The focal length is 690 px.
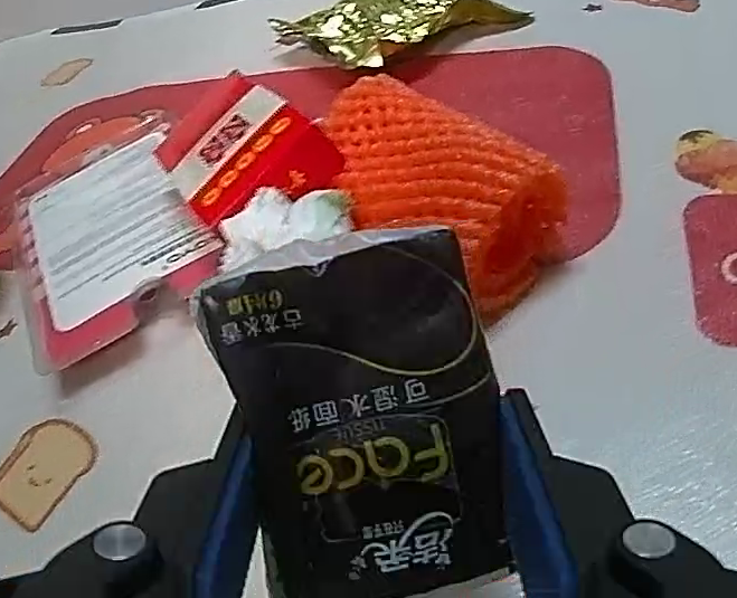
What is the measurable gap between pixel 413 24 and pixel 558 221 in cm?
20.1

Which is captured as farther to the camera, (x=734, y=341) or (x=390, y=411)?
(x=734, y=341)

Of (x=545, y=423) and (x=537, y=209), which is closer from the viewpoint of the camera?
(x=545, y=423)

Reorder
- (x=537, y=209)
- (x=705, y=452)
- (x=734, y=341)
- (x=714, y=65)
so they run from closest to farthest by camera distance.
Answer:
(x=705, y=452) → (x=734, y=341) → (x=537, y=209) → (x=714, y=65)

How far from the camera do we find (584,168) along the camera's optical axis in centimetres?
27.8

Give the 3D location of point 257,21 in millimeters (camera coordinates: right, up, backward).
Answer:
(-87, 213, -497)

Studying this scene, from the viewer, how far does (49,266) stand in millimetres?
301

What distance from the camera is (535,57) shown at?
35.6cm

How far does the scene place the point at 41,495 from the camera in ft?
0.737

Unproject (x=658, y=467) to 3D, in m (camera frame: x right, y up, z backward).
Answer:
(0.081, -0.049, -0.179)

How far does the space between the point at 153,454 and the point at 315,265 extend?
14.5 cm

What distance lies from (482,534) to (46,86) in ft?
1.796

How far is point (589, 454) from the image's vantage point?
0.188m

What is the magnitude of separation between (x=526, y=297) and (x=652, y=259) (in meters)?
0.049

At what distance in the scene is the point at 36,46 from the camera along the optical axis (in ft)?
1.995

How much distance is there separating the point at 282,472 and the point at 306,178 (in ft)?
0.518

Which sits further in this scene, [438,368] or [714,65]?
[714,65]

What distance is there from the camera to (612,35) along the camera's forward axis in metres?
0.355

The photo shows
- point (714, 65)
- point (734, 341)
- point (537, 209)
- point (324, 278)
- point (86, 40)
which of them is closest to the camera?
point (324, 278)

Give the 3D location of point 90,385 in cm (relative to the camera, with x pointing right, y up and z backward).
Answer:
(-11.1, -3.6, -25.9)

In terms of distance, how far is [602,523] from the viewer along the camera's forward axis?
0.273 feet

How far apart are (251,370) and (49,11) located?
4.385 ft

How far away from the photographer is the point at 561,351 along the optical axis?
8.50 inches
